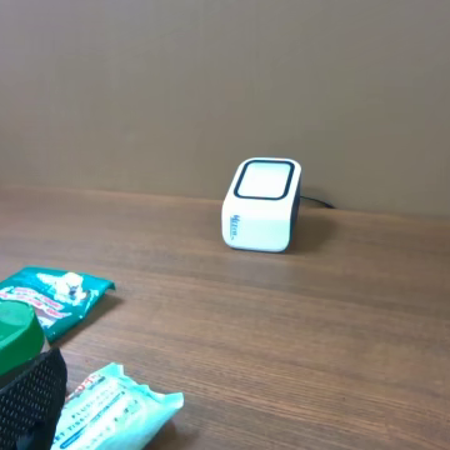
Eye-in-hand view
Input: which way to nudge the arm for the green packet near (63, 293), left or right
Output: Left.
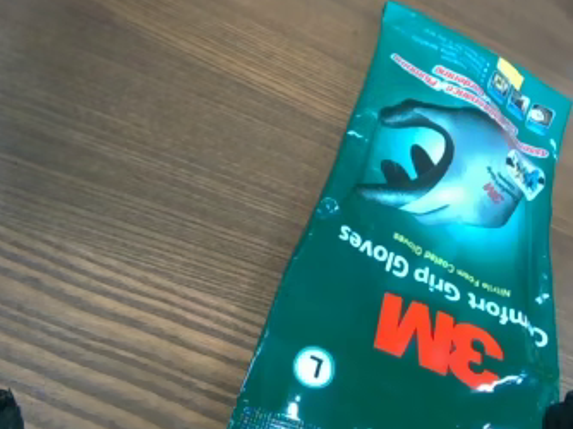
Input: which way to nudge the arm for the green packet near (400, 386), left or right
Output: Right.
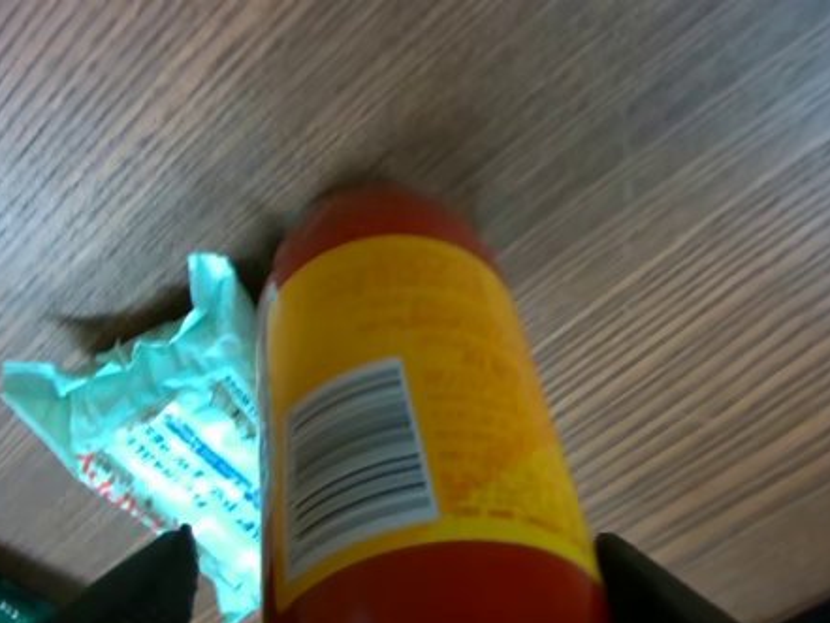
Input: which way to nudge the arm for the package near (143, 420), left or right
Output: Left.
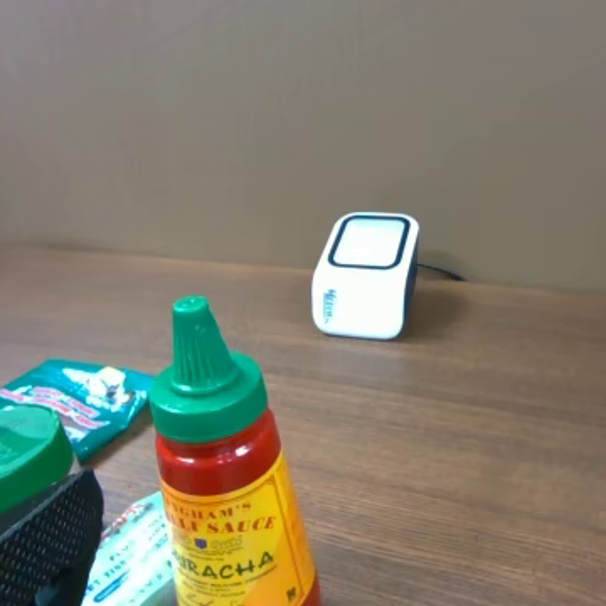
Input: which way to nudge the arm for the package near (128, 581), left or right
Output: Left.
